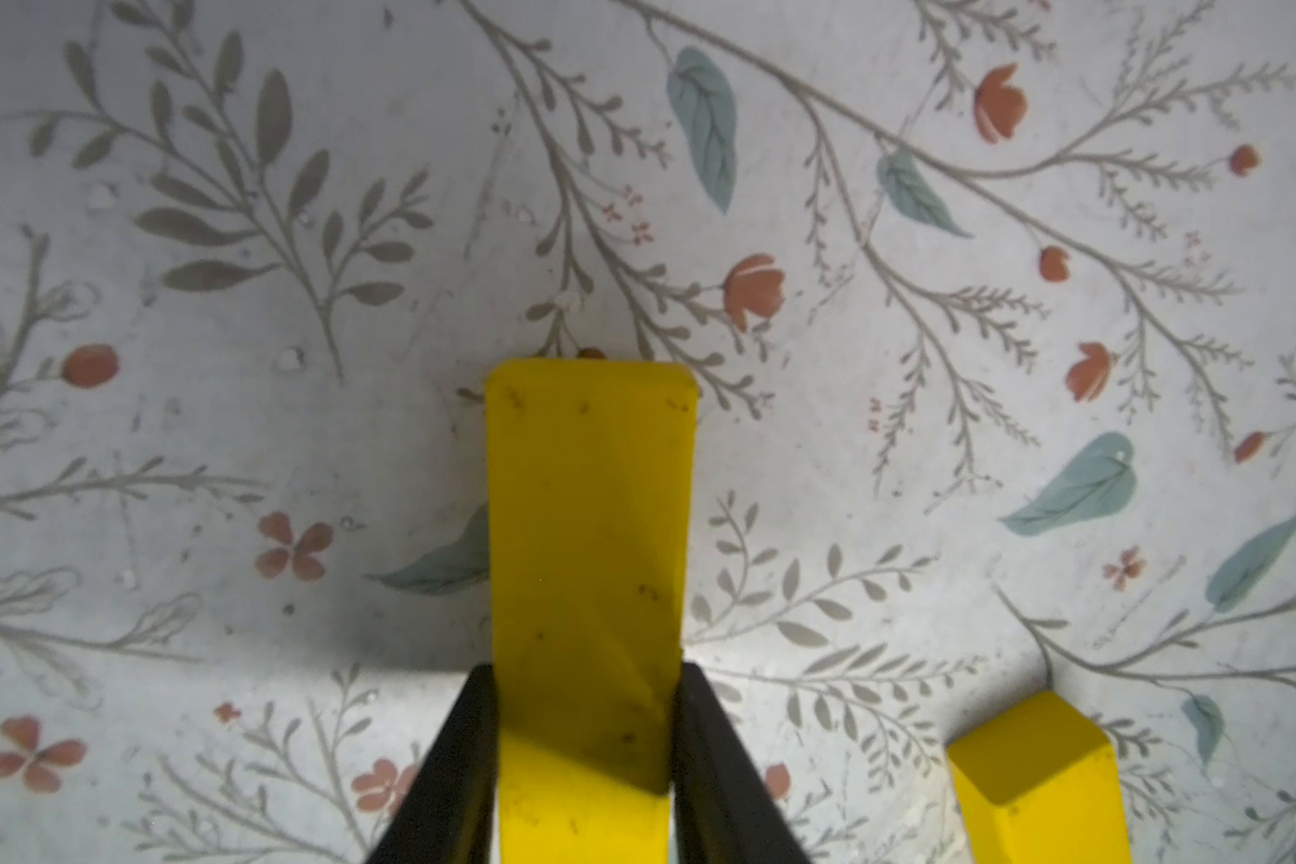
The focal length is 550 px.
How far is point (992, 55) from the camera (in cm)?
9.2
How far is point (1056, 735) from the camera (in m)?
0.118
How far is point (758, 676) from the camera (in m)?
0.112
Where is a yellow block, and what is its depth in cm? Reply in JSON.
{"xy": [587, 421], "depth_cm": 7.5}
